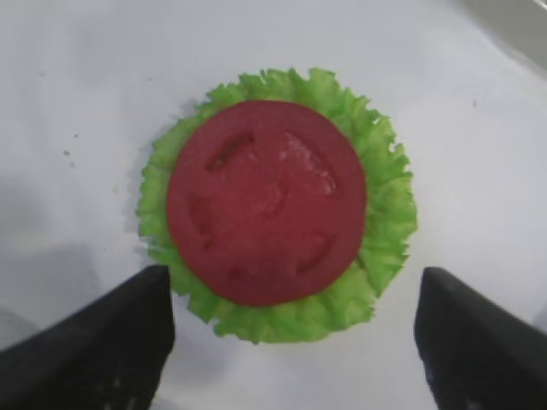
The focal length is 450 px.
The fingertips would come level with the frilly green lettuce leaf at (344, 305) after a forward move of 0.06 m.
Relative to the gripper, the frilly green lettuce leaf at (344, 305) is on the right.
